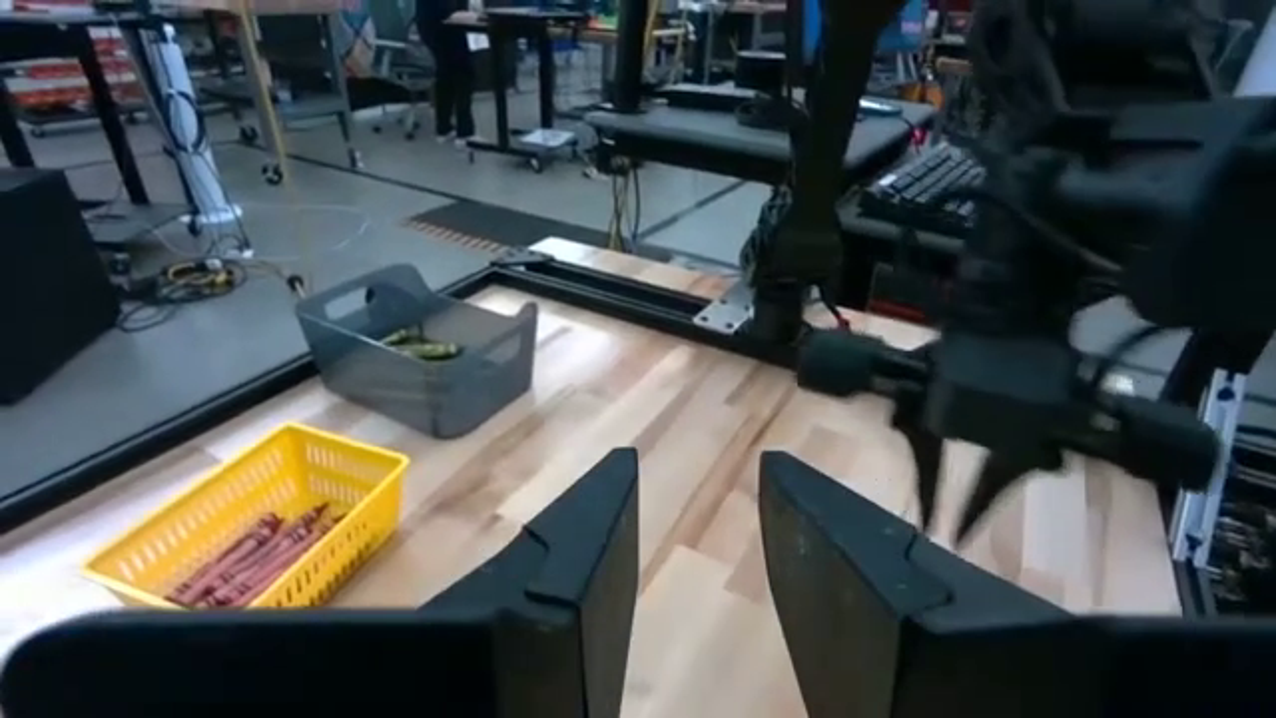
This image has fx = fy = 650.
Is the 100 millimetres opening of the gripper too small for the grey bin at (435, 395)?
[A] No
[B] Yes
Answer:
[B]
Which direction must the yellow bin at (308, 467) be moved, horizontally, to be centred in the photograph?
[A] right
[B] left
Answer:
[A]
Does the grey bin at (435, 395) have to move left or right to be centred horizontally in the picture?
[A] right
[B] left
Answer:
[A]
